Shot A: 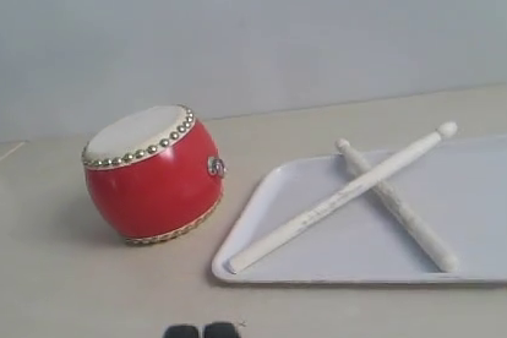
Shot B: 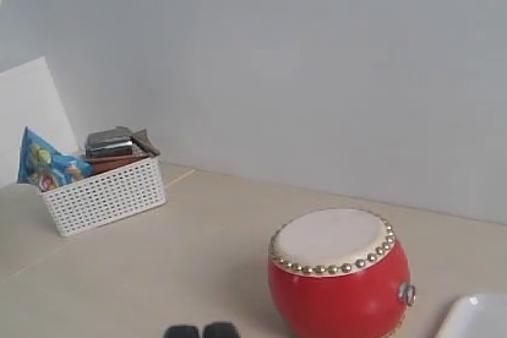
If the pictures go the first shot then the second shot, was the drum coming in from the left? yes
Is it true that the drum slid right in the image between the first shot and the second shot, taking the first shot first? yes
